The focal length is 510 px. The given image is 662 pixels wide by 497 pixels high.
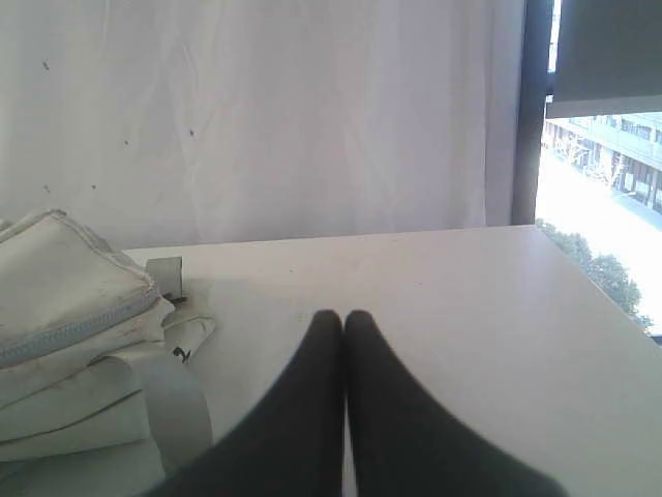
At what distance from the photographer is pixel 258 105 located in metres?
0.736

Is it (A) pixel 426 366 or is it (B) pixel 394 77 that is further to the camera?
(B) pixel 394 77

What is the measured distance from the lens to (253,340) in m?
0.515

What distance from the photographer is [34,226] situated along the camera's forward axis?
0.465 metres

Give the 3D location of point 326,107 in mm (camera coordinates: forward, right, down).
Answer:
(743, -5, -173)

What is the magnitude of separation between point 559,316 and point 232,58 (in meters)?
0.527

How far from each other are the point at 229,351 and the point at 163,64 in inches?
16.80

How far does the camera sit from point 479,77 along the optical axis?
0.730 m

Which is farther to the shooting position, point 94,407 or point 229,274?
point 229,274

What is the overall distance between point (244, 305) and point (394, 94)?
37.7 cm

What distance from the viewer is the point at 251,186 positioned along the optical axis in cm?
77.9

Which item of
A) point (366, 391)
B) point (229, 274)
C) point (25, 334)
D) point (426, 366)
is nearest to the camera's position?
point (366, 391)

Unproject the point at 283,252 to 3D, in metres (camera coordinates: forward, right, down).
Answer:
(0.719, -0.064, 0.037)

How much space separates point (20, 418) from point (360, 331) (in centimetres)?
30.3

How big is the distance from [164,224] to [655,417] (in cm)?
65.9

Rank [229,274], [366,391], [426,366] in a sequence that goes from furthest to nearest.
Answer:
1. [229,274]
2. [426,366]
3. [366,391]

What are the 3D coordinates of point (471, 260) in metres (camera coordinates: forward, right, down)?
(0.669, 0.186, 0.046)

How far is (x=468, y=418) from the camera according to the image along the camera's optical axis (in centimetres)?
40.0

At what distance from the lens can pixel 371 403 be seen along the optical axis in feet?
0.258

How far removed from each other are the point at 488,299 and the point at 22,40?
689 mm

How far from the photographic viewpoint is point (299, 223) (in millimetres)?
806

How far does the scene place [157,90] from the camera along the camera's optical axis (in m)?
0.723

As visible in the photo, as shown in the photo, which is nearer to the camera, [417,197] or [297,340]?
[297,340]
